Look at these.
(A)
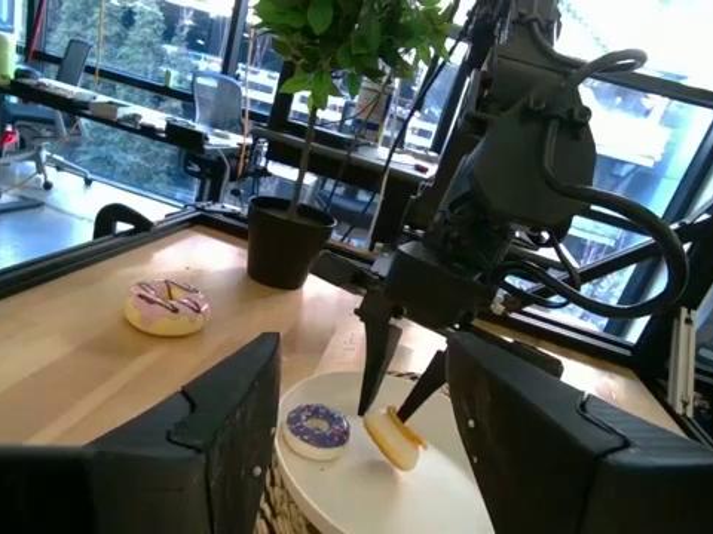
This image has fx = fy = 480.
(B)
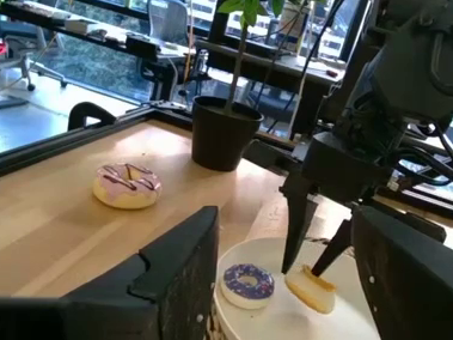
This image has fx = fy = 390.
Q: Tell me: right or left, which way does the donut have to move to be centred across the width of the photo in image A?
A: Right
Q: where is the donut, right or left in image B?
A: Left
